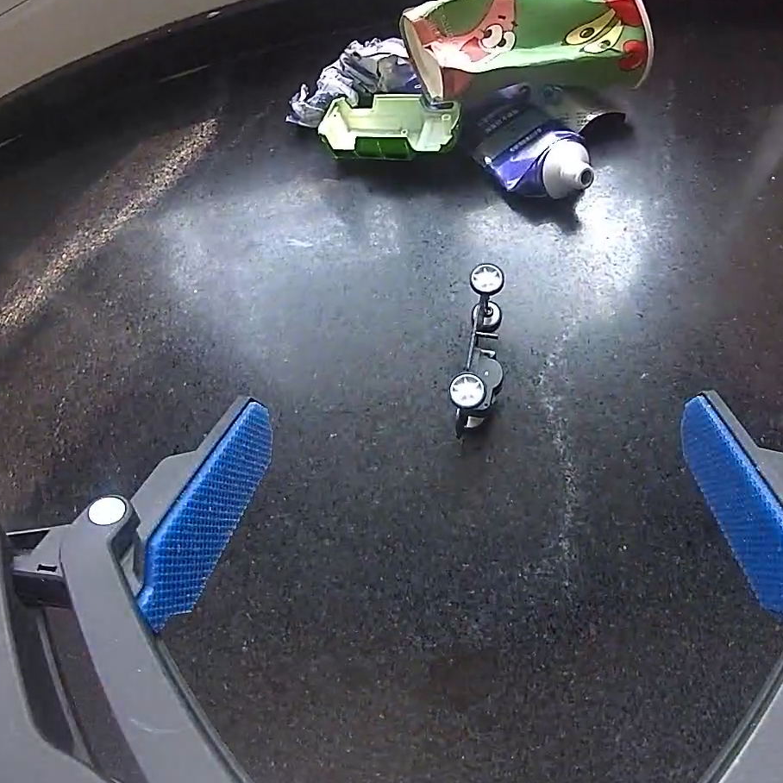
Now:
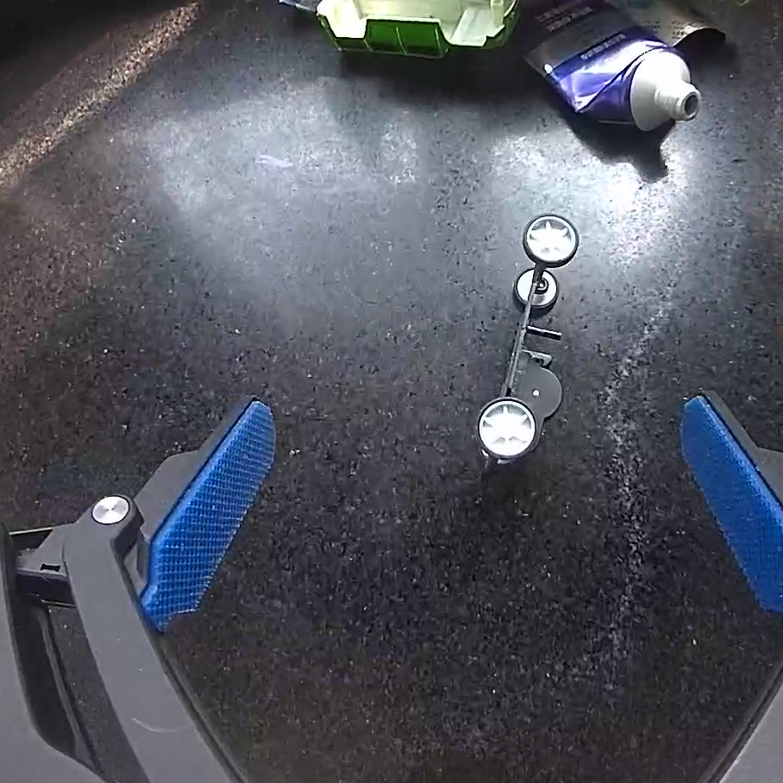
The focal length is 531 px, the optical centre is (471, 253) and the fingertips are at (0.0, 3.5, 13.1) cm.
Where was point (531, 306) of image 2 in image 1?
[482, 325]
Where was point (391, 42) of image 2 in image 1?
[373, 152]
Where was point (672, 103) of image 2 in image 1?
[572, 179]
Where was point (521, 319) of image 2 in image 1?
[473, 332]
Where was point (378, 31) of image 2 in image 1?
[363, 144]
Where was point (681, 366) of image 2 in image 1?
[591, 356]
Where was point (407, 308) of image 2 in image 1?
[402, 335]
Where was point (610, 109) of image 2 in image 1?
[531, 187]
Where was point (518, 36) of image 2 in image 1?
[464, 140]
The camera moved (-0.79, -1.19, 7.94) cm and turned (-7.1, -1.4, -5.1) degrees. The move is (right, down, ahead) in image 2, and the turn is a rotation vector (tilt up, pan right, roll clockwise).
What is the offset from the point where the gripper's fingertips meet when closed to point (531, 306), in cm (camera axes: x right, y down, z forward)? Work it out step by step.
In image 1: (482, 325)
Lens distortion: small
Without the rotation = (482, 325) rotated by (7.1, 1.4, 5.1) degrees = (491, 260)
Shift in y = 260 − 306 = -46 px
Pixels from centre = 260 − 253 = 7 px
Depth = (focal length × move down − pixels from centre × move ahead) ÷ shift = (531 × (-1.19) − 7 × 7.94) ÷ (-46) = (-631.89 − 55.58) ÷ (-46) = -687.47 ÷ (-46) = 14.9 cm
Right of the camera = (x − centre x) × depth ÷ focal length = (531 − 471) × 14.9 ÷ 531 = 1.7 cm
Down from the camera = (y − centre y) × depth ÷ focal length = (306 − 253) × 14.9 ÷ 531 = 1.5 cm
From the fingertips = (right, down, depth) − fingertips = (1.7, 1.5, 14.9) − (0.0, 3.5, 13.1) = (1.7, -2.0, 1.8) cm
If I closed now, would that point be between the fingertips? no
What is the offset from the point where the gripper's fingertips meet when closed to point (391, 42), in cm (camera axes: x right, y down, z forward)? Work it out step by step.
In image 1: (373, 152)
Lens distortion: too large to triangulate
Depth ≈ 19.5 cm
Right of the camera ≈ -3.2 cm
Down from the camera ≈ -8.2 cm
From the fingertips = (right, down, depth) − fingertips = (-3.2, -8.2, 19.5) − (0.0, 3.5, 13.1) = (-3.2, -11.7, 6.4) cm
If I closed now, would that point be between the fingertips? no
